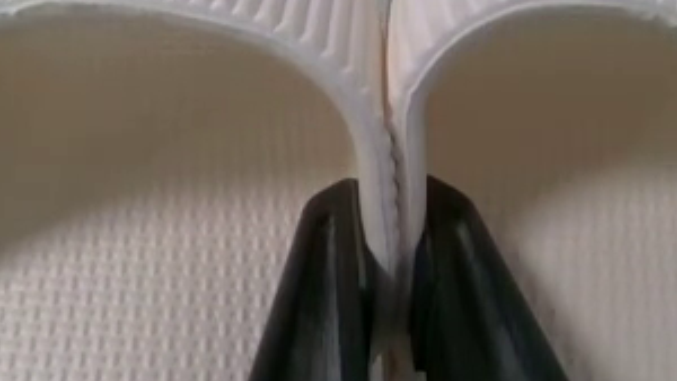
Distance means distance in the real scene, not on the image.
Next, the distance between point (220, 116) and point (260, 224). -> 3.2 centimetres.
Range to point (14, 131)? -> 20.2 centimetres.
Check whether the distance from the camera to point (260, 224) is below 40 centimetres. Reply YES or NO. -> YES.
So how far away from us is point (524, 185) in this picture? -> 19.4 centimetres.
